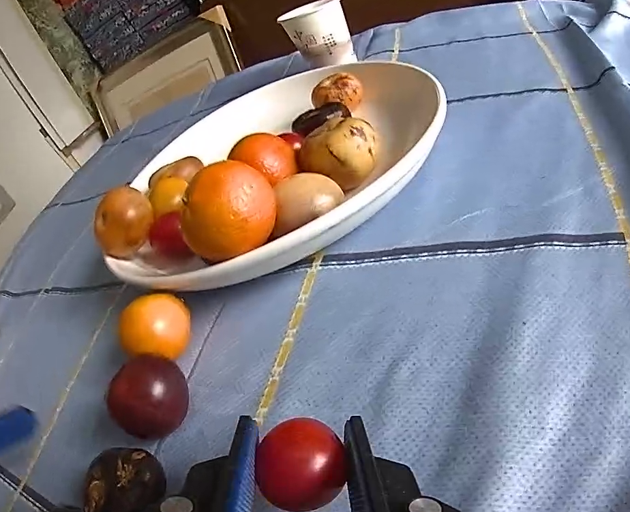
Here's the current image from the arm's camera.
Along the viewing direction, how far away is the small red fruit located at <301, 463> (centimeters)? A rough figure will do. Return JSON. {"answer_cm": 10}
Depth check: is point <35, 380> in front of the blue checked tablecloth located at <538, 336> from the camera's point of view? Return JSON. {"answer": false}
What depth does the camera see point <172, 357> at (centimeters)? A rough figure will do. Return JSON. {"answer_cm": 20}
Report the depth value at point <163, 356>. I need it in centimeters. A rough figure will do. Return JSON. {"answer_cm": 18}
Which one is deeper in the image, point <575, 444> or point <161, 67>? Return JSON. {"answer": "point <161, 67>"}
